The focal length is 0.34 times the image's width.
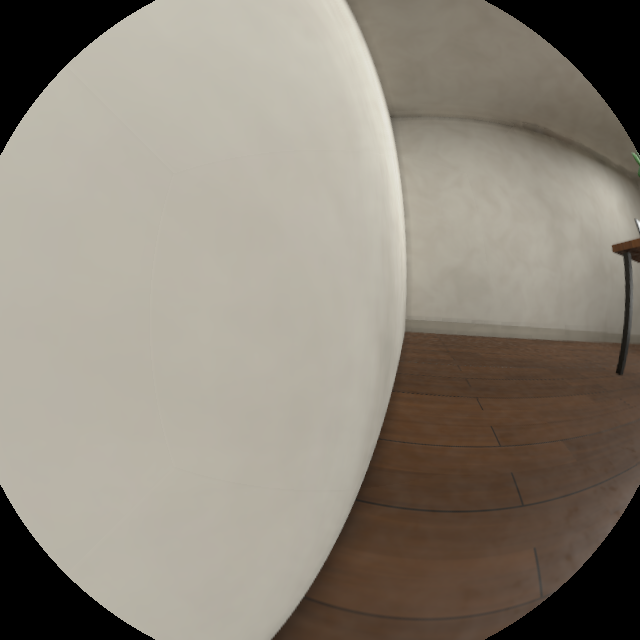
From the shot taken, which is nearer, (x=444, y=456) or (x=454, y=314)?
(x=444, y=456)

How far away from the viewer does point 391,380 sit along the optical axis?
64.6 cm

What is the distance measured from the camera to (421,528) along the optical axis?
0.197 metres

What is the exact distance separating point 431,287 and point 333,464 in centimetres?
210.9

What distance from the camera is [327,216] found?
102mm

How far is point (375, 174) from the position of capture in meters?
0.251

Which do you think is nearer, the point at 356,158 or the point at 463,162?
the point at 356,158

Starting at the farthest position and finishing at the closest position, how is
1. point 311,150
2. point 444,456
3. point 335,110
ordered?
point 444,456, point 335,110, point 311,150

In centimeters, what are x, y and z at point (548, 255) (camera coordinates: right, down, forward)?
(239.3, -67.5, 128.0)

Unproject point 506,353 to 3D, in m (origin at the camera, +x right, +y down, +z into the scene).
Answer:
(1.278, 0.230, 1.086)

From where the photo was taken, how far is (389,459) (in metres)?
0.384

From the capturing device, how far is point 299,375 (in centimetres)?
8.5

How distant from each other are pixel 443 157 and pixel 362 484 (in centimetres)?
276.4

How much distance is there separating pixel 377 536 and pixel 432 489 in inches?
5.73

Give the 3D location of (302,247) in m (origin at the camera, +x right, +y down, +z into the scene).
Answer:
(-0.007, -0.028, 0.081)

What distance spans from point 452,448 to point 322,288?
525mm

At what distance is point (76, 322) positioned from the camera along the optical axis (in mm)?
17

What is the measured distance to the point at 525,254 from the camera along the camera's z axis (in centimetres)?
141.9

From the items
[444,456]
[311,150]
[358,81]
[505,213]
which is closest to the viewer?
[311,150]

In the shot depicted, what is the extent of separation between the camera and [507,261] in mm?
1528

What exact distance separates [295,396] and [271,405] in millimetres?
16

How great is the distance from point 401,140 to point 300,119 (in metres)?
2.778

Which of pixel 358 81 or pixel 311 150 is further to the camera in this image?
pixel 358 81
